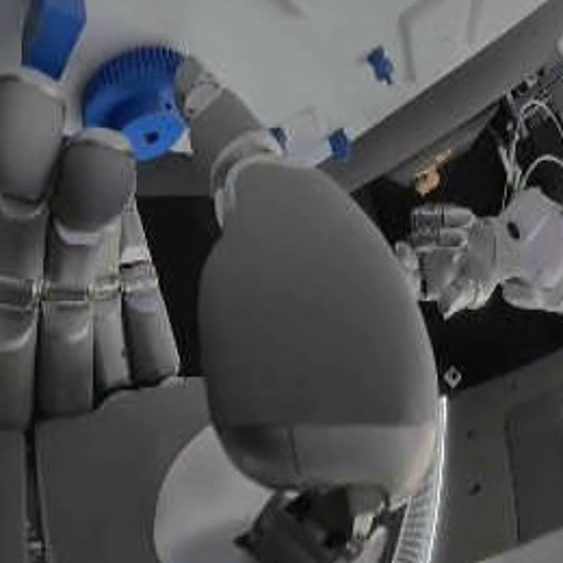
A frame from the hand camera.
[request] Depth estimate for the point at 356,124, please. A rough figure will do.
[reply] Looking through the camera, the point at 356,124 is about 302 mm away.
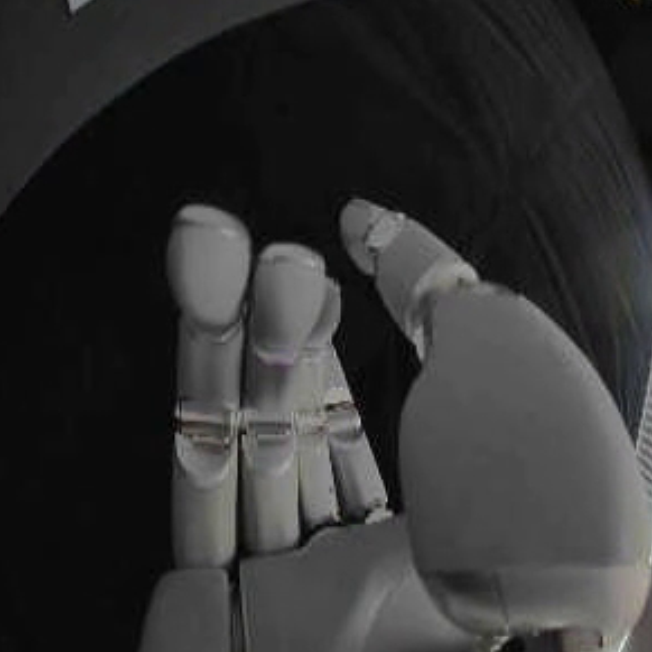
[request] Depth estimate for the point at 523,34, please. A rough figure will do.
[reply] Looking through the camera, the point at 523,34 is about 935 mm away.
